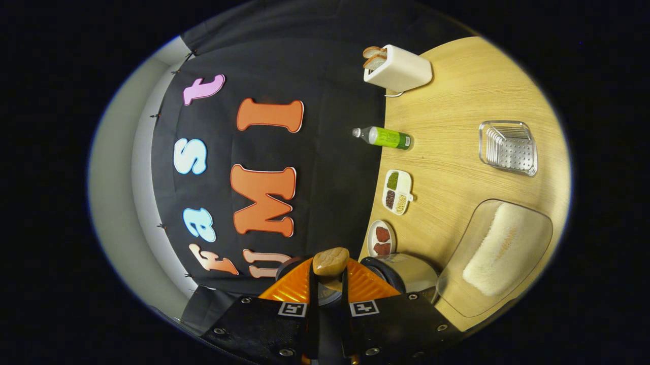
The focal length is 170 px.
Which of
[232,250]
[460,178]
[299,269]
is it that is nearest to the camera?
[299,269]

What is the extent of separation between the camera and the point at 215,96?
0.526m

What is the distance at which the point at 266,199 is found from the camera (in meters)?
0.692

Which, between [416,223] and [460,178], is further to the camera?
[416,223]

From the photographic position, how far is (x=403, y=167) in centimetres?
55.2

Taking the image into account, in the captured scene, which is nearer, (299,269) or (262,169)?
(299,269)

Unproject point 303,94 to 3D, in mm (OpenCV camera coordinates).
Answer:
(-105, -468, 613)

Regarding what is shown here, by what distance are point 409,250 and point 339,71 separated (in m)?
0.921

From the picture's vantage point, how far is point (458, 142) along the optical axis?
0.294 meters

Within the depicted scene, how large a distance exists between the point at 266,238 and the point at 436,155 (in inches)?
32.58

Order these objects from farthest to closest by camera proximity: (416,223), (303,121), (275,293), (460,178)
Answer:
(303,121) > (416,223) > (460,178) > (275,293)

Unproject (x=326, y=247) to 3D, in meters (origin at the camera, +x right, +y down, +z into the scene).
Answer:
(-0.006, 0.382, 0.830)

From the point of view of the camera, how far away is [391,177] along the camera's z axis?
608 millimetres

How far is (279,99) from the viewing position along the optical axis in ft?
1.973

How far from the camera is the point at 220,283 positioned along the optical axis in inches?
30.56

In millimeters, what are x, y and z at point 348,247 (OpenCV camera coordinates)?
(120, 398, 859)

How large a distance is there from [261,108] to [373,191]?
69.5 cm

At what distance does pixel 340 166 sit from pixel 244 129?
478 mm

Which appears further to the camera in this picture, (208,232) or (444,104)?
(208,232)

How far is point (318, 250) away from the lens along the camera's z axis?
2.710 feet

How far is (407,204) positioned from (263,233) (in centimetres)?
66.5

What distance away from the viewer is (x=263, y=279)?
0.835 m

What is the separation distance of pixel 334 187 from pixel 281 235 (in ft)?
1.255
